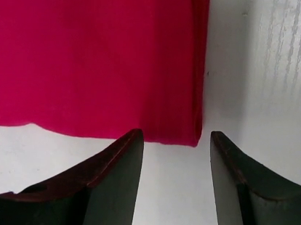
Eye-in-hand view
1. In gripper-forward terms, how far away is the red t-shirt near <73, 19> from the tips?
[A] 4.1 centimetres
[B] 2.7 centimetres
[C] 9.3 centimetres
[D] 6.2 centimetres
[A] 4.1 centimetres
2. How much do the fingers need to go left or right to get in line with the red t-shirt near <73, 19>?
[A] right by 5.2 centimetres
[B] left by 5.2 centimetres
[B] left by 5.2 centimetres
